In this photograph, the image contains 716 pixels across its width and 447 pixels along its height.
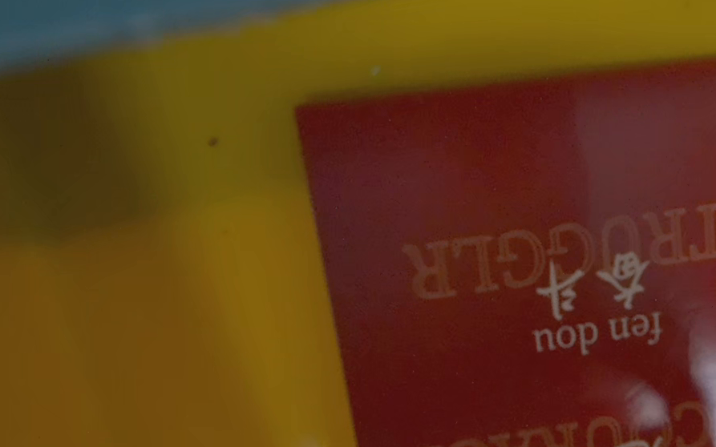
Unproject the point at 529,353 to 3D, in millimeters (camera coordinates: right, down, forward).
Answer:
(33, 24, 99)

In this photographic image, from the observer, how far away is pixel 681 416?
0.093 meters

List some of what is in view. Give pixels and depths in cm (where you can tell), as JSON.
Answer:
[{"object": "postcards", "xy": [569, 256], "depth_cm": 9.4}, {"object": "drawer", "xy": [1, 363]}]

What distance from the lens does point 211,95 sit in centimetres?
11.2

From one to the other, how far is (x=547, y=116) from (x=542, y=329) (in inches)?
1.49

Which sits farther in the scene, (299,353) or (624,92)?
(299,353)

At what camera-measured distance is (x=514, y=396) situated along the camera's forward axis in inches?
3.95

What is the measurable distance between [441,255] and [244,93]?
0.147 ft

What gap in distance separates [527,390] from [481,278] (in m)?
0.023

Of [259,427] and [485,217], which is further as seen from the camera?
[259,427]

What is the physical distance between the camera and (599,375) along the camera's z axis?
0.314 feet

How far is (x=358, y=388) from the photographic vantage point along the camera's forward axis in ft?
0.355

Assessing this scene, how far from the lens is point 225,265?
0.116 m

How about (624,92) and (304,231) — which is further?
(304,231)

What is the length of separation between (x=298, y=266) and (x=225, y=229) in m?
0.015

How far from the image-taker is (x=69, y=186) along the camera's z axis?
0.395 ft

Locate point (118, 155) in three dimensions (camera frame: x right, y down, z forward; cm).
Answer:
(-4.0, -1.1, 11.8)

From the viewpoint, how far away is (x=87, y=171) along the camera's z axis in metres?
0.119
